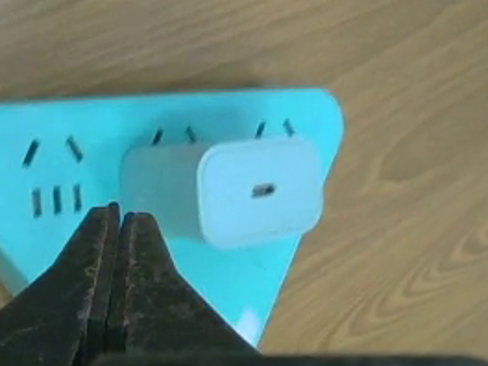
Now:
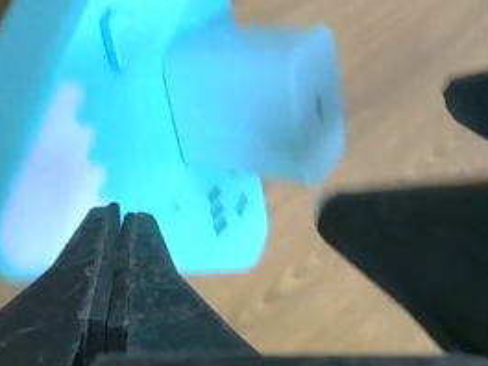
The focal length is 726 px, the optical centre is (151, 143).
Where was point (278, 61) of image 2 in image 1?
moved
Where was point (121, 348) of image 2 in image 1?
on the gripper
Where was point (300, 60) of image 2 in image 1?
moved
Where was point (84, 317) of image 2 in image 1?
on the gripper
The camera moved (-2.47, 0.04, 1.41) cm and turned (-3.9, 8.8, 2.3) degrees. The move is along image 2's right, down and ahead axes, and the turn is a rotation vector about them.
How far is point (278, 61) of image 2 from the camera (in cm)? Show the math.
In image 1: it moved, so can't triangulate
Estimated depth ≈ 19.0 cm
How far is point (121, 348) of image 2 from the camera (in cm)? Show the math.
In image 1: it moves with the camera, so can't triangulate
Estimated depth ≈ 8.0 cm
